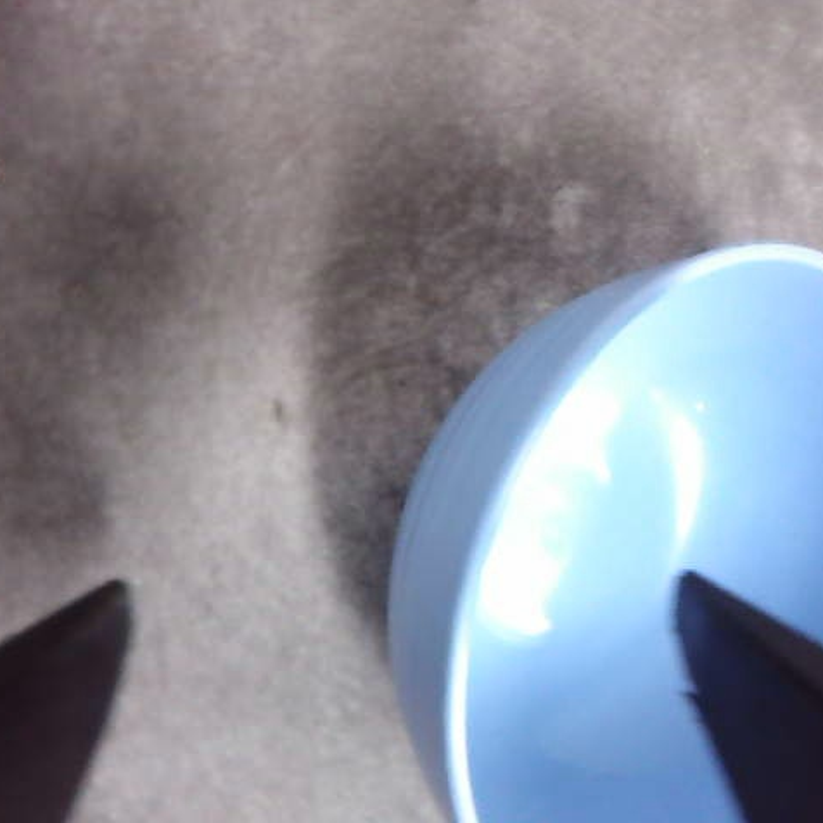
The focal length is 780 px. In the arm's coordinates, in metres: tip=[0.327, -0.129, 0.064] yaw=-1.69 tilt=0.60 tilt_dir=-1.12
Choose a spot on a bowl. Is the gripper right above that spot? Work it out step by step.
Bowl: pixel (713, 417)
Spot straight below the gripper: (412, 597)
Offset right in the picture ≈ 0.097 m
Offset up in the picture ≈ 0.024 m
Picture right, in the arm's axes = (cos(yaw), sin(yaw)) = (cos(-1.69), sin(-1.69)) = (-0.119, -0.993)
Picture up, in the arm's axes = (-sin(yaw), cos(yaw)) = (0.993, -0.119)
Move = offset right · picture right + offset up · picture up = 0.097 · (-0.119, -0.993) + 0.024 · (0.993, -0.119) = (0.012, -0.099) m
Goal = tip + move = (0.327, -0.129) + (0.012, -0.099) = (0.339, -0.228) m
Length of the move = √(0.012² + (-0.099)²) = 0.100 m
Lined up (within 0.02 m)? 0.100 ≥ 0.02, so no
